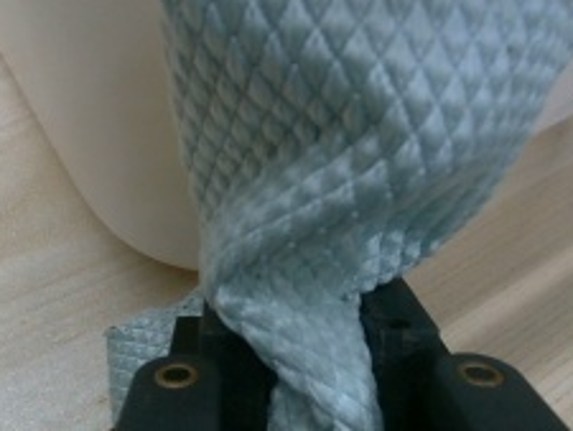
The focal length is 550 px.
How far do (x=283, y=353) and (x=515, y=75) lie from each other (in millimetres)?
44

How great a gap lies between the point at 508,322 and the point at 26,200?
12.9cm

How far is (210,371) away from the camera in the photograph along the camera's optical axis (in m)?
0.072

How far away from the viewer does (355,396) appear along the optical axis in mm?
72

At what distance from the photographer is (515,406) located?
0.065 metres

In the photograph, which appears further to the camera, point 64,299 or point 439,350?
point 64,299

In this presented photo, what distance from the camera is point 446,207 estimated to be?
0.076 metres

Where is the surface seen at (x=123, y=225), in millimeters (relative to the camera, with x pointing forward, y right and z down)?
(132, -40, 3)

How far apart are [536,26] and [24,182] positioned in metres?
0.125

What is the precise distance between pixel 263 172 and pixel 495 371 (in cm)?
4.0

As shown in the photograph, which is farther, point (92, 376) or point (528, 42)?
point (92, 376)

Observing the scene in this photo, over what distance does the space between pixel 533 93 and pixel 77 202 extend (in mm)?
112

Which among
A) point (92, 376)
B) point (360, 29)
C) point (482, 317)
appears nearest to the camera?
point (360, 29)

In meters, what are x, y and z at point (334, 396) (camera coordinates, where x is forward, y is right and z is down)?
(0.071, 0.006, 0.024)

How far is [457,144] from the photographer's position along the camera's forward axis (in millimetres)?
65

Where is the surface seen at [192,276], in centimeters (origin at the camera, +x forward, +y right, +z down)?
(13.8, -2.4, 1.5)

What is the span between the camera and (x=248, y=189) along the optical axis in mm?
72

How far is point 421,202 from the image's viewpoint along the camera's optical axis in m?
0.072

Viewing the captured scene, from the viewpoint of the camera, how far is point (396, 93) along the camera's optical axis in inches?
2.38

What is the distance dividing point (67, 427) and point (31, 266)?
0.040 metres

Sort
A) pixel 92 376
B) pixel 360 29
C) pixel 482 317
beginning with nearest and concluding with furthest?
pixel 360 29, pixel 92 376, pixel 482 317

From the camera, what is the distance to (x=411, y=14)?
0.059 meters

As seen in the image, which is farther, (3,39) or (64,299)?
(3,39)
